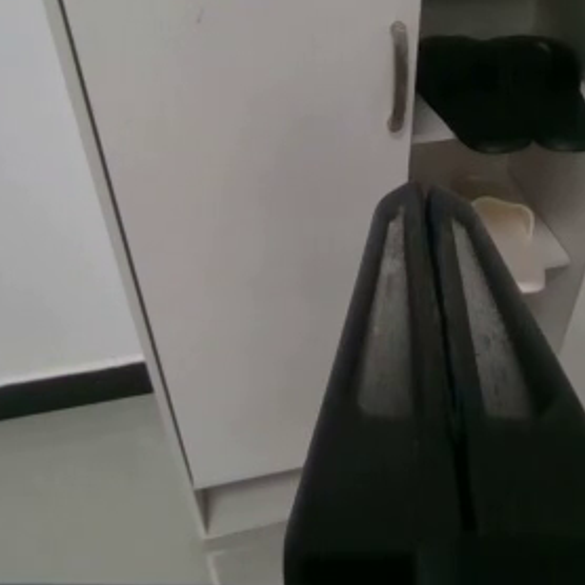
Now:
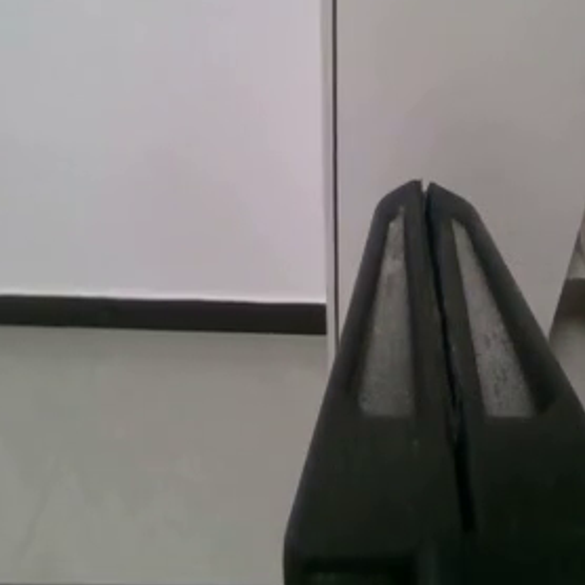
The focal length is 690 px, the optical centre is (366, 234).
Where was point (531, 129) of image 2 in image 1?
[329, 160]
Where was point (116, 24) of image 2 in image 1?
out of view
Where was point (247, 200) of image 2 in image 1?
[50, 267]
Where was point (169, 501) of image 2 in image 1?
out of view
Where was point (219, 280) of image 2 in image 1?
[38, 357]
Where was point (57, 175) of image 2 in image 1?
out of view
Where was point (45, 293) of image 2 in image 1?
out of view
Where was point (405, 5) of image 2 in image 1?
[157, 49]
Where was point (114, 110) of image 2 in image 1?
out of view
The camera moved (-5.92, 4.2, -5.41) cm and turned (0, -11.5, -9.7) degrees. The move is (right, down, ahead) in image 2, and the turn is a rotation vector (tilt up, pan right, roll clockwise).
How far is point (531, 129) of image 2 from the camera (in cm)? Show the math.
Same point in image 1: (329, 160)
Lens distortion: small
Without the rotation = (329, 160) rotated by (0, 11.5, 9.7) degrees = (481, 166)
Shift in x = 481 - 531 = -50 px
Pixels from centre = 481 - 366 = 115 px
Depth = (focal length * move right - pixels from centre * move ahead) / shift = (690 * (-5.92) - 115 * (-5.41)) / (-50) = (-4084.8 - (-622.15)) / (-50) = -3462.65 / (-50) = 69.3 cm
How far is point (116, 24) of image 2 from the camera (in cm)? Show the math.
Same point in image 1: out of view, so can't triangulate
Depth: about 93.2 cm
